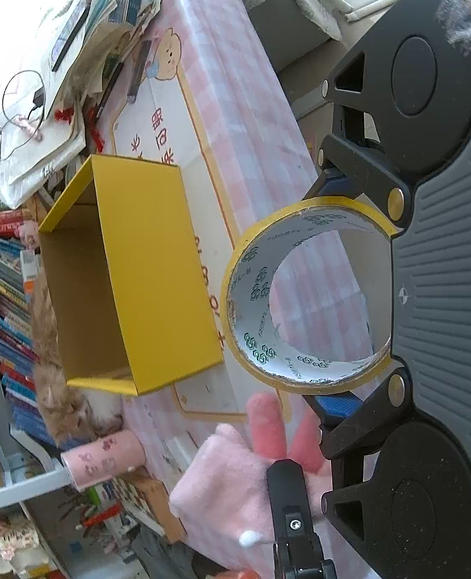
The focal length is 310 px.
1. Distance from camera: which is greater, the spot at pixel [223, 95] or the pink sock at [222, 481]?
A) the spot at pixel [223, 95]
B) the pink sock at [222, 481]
A) the spot at pixel [223, 95]
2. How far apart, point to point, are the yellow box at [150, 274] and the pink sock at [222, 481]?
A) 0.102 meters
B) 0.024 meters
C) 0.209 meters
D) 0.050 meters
C) 0.209 meters
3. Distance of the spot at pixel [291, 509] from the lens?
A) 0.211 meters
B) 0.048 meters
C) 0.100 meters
C) 0.100 meters
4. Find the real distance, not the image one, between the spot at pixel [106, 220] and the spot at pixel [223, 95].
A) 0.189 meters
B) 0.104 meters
A) 0.189 meters
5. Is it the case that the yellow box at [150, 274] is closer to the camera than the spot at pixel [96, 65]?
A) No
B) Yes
B) Yes
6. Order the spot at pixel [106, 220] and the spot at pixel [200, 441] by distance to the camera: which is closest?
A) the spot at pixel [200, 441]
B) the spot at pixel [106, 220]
B) the spot at pixel [106, 220]
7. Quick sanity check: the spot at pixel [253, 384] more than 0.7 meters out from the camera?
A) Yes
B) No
B) No
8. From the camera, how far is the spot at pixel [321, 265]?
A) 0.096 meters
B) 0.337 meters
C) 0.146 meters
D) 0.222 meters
B) 0.337 meters
